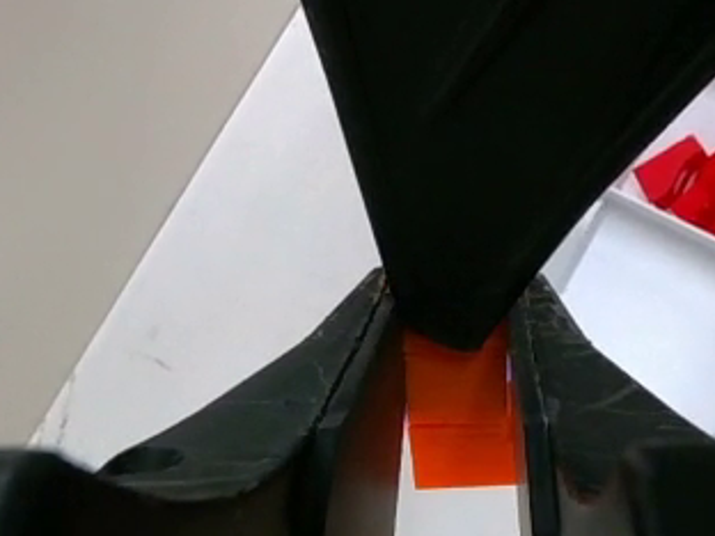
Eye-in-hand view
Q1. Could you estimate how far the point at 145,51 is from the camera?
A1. 534 mm

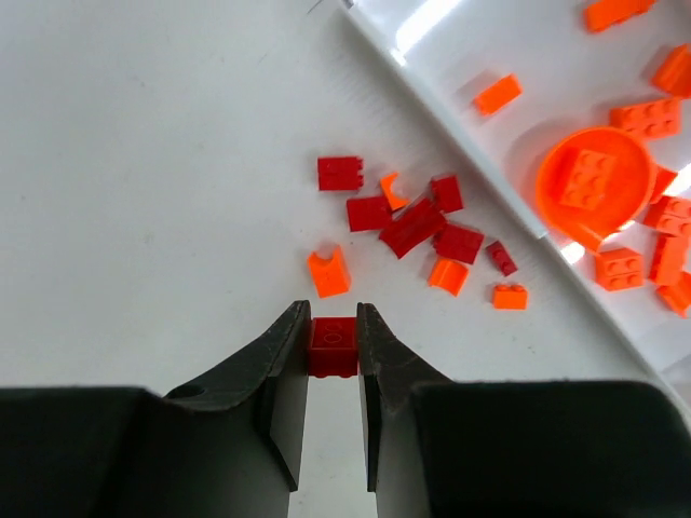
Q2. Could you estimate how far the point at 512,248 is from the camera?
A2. 215 mm

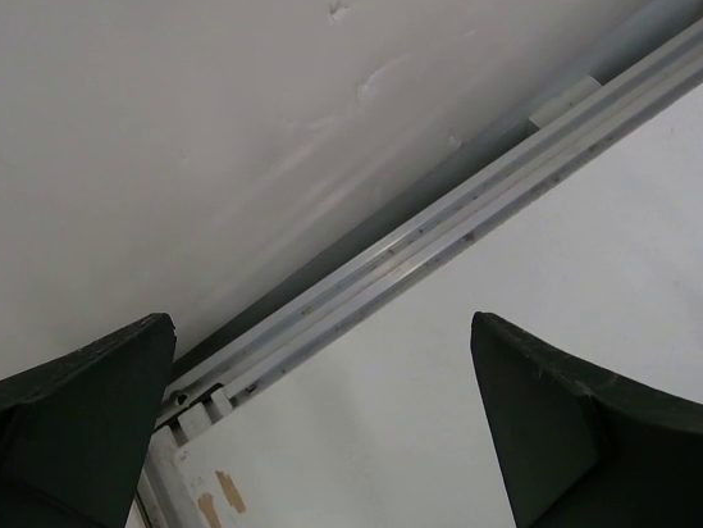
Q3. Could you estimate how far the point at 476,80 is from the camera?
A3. 386 mm

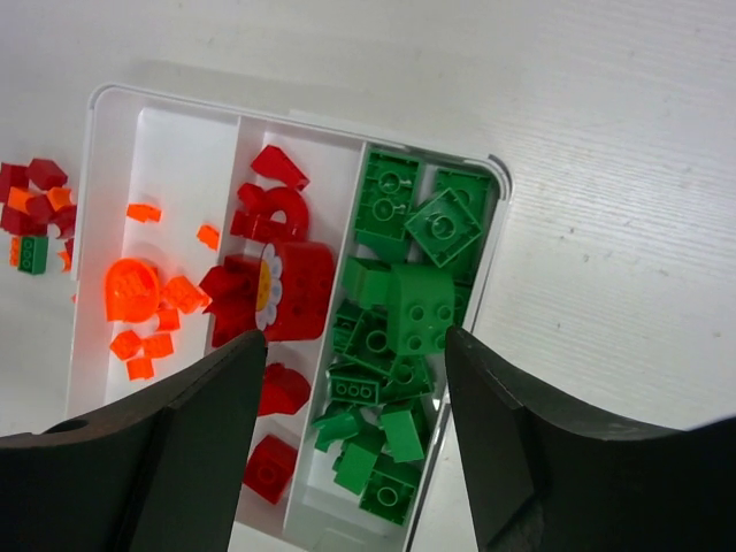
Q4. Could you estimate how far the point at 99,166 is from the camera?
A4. 303 mm

